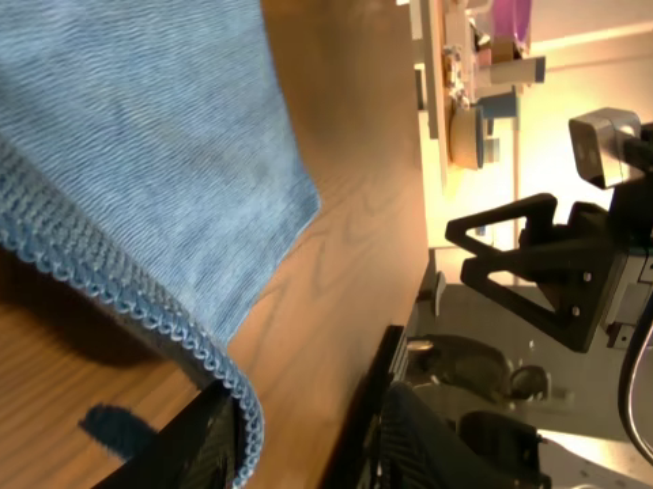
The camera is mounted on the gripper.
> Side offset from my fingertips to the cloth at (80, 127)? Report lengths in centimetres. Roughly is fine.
Left: 9 centimetres
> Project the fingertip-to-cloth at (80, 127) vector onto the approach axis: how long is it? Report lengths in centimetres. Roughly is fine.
Around 10 centimetres
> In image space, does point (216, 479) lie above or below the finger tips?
Below
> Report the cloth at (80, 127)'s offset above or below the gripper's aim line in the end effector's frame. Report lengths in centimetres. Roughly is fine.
Up: 4 centimetres
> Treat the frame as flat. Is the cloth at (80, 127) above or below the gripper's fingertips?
Above
